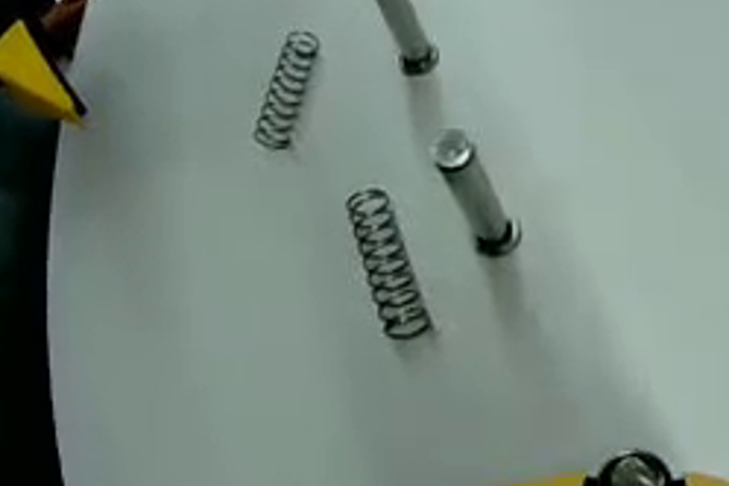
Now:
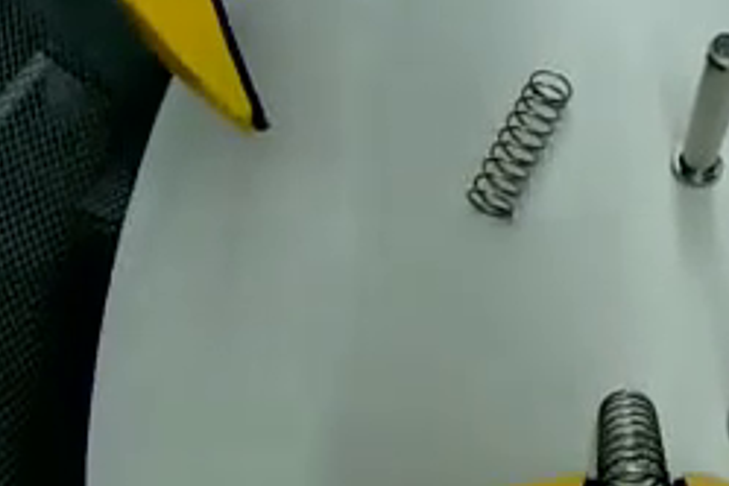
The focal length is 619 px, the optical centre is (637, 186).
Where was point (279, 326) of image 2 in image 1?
[156, 285]
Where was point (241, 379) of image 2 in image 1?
[139, 334]
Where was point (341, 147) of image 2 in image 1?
[173, 144]
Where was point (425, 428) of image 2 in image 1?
[259, 316]
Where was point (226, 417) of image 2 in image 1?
[135, 367]
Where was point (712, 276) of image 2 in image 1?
[441, 133]
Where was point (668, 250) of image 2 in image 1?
[405, 126]
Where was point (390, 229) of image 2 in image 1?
[214, 185]
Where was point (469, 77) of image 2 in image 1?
[251, 59]
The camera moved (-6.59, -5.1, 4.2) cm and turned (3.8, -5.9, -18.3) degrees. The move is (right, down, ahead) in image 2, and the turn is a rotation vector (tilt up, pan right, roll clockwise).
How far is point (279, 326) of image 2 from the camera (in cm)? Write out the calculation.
In image 1: (156, 285)
Lens distortion: too large to triangulate
Depth by eye ≈ 16.8 cm
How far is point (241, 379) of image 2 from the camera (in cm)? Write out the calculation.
In image 1: (139, 334)
Lens distortion: too large to triangulate
Depth by eye ≈ 15.8 cm
